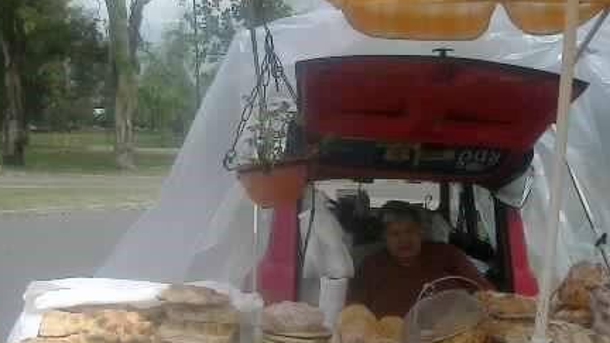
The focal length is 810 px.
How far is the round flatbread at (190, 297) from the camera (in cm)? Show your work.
Edges: (159, 295), (230, 299)
True size ≈ 31.2 cm
Size in pixels = √((230 - 159)² + (299 - 295)²) = 71 px
Distance = focal length × true size / size in pixels = 810 × 31.2 / 71 = 355.9 cm
